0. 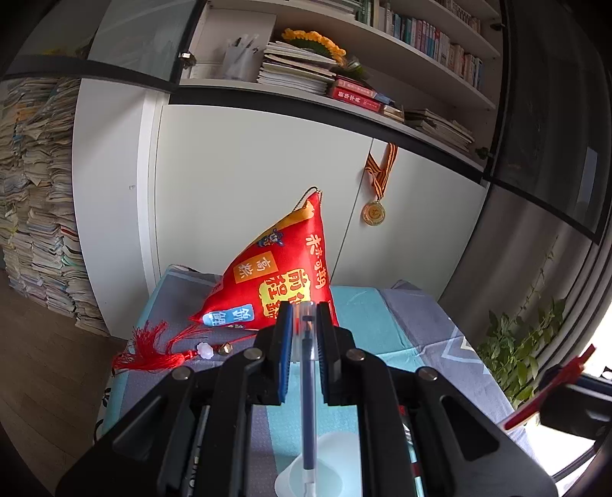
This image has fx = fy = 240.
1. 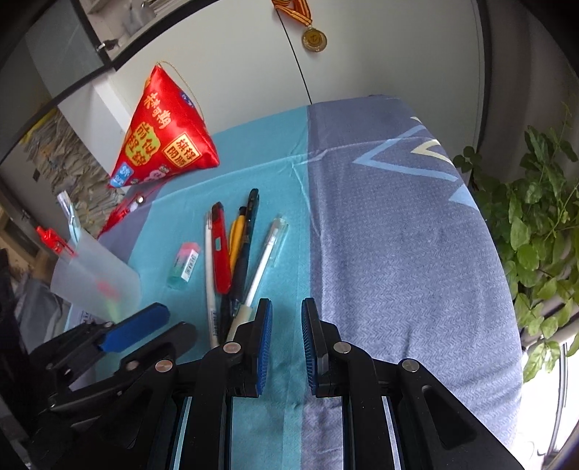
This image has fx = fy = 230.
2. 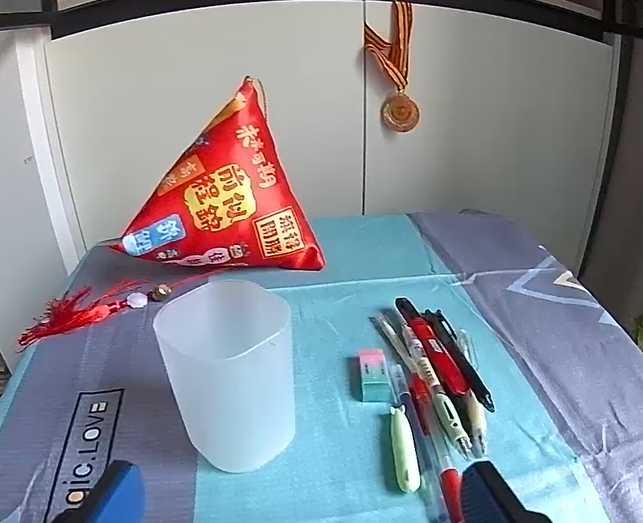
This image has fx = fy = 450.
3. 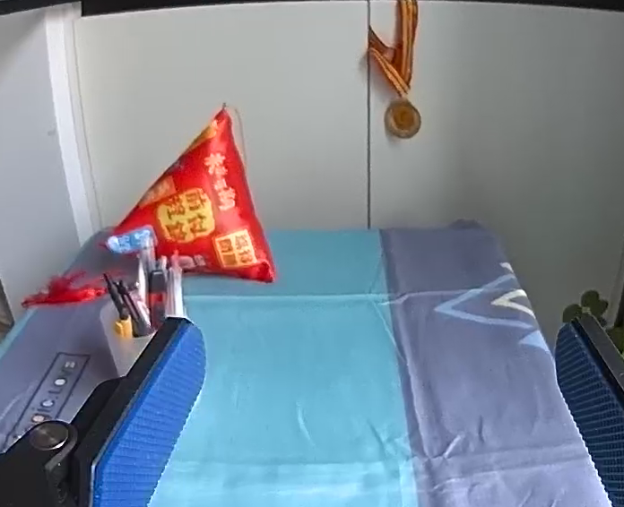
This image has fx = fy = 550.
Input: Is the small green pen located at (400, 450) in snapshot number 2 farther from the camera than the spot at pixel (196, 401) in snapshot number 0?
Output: yep
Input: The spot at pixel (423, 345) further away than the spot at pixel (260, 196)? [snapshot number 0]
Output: nope
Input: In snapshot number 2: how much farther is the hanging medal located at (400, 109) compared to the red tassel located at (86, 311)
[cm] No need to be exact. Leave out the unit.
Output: 33
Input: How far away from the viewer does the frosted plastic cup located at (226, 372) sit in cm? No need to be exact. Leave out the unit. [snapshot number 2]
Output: 21
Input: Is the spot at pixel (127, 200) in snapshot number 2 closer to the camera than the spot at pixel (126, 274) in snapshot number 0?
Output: nope
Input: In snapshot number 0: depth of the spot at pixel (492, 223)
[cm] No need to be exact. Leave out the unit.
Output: 70
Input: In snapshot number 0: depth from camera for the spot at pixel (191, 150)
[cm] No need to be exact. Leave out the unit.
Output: 46
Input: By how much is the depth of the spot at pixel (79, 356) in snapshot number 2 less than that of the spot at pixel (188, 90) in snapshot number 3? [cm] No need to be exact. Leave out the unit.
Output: 55
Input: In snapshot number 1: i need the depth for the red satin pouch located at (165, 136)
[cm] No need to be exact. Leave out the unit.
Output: 26
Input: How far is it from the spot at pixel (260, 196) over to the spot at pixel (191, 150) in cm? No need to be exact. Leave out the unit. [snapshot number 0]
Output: 20
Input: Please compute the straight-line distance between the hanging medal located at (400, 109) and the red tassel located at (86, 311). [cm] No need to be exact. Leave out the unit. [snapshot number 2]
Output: 57
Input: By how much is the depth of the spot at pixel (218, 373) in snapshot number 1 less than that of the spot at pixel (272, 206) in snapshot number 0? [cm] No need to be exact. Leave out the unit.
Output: 50
